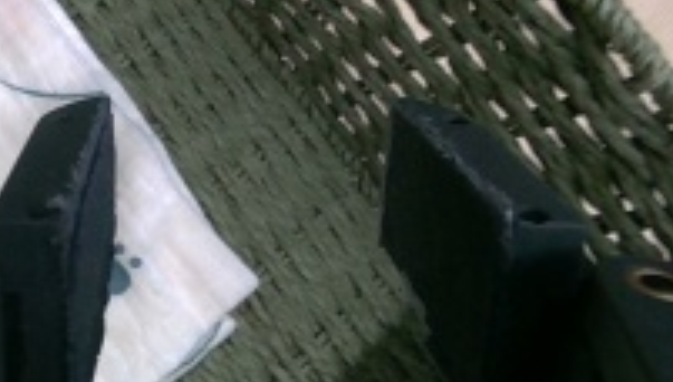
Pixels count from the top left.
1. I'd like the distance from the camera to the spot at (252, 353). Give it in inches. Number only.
8.8
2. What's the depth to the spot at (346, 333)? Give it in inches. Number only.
9.4
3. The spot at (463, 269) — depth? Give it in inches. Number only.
3.4
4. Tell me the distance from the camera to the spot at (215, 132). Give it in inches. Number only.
9.1
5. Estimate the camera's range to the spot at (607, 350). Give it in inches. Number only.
2.8
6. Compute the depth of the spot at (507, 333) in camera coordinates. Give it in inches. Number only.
3.2
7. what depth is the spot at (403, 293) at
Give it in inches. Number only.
9.9
